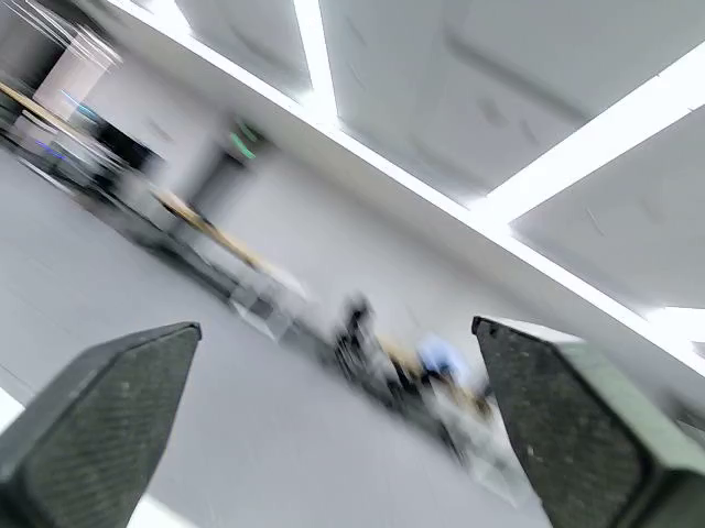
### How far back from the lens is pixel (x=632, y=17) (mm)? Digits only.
1484

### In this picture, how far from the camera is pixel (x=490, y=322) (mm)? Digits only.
91

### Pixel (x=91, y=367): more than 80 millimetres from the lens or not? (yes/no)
no

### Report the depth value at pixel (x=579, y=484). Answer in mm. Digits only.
60

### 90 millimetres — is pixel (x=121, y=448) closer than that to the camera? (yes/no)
yes

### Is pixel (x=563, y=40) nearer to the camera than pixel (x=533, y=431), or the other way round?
pixel (x=533, y=431)

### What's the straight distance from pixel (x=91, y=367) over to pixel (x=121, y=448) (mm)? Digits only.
18

